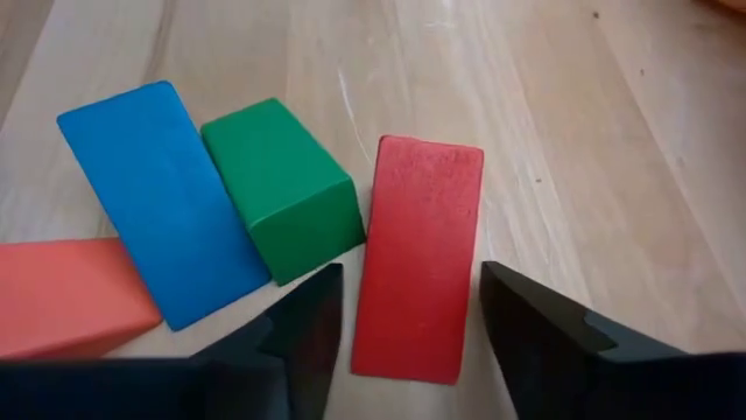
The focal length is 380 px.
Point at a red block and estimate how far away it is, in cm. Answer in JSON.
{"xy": [408, 348], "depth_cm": 9.5}
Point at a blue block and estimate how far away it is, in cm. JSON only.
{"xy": [131, 133], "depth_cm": 9.7}
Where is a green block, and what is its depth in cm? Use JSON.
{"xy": [288, 186], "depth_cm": 9.5}
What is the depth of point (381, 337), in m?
0.095
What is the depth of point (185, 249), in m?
0.097
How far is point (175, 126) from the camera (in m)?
0.099
